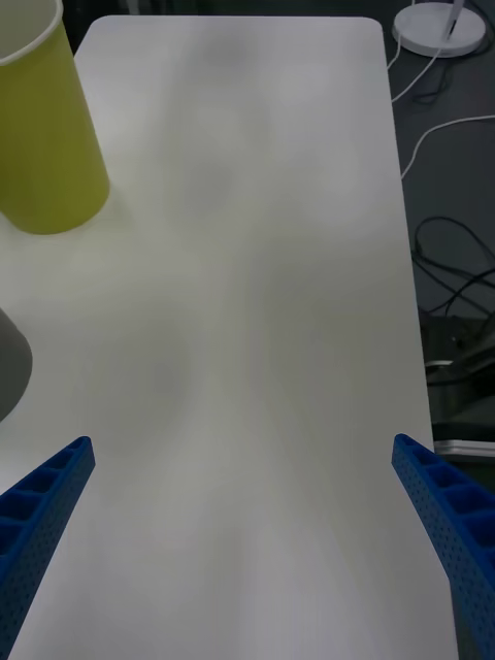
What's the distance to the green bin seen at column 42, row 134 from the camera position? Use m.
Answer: 0.447
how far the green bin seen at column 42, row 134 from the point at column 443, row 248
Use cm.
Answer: 137.9
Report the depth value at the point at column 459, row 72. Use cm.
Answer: 194.9
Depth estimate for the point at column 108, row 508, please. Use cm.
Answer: 39.7
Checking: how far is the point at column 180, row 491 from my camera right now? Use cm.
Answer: 40.3
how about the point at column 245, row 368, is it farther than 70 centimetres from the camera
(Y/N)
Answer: N
